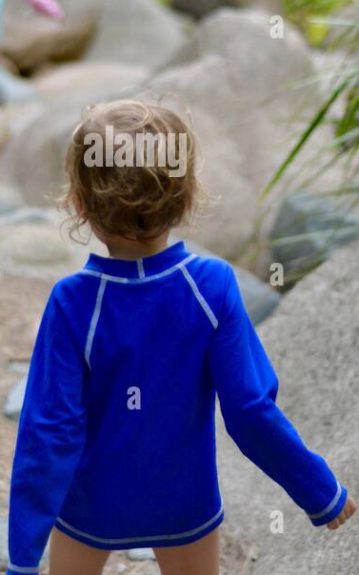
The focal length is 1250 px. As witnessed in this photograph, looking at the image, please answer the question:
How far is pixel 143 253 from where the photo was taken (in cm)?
221

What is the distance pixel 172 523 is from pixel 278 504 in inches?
43.8

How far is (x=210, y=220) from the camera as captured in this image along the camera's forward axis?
16.6ft

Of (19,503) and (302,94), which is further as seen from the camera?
(302,94)

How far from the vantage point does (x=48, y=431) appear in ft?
7.03

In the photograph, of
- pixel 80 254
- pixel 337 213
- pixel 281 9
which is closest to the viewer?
pixel 337 213

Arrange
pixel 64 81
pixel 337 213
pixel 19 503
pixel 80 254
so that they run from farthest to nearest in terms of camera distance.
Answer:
pixel 64 81, pixel 80 254, pixel 337 213, pixel 19 503

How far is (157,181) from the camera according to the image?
2.11m

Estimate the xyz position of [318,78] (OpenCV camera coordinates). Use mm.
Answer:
(467, -702, 4186)

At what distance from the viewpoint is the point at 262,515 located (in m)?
3.35

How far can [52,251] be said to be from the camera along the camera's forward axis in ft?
17.3

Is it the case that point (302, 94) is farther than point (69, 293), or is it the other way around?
point (302, 94)

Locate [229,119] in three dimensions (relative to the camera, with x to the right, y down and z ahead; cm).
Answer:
(22, -73, 543)

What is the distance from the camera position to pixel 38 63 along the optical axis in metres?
8.36

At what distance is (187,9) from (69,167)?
8237mm

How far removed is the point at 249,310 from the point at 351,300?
0.65m

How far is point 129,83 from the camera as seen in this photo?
7.06 m

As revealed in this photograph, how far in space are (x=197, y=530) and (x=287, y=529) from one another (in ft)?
3.17

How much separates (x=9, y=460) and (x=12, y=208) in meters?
2.31

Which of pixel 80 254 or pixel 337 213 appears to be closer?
pixel 337 213

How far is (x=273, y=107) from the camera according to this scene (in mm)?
5576

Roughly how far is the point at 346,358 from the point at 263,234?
1498mm

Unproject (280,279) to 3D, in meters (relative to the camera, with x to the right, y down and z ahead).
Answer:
(0.35, -0.03, 4.40)
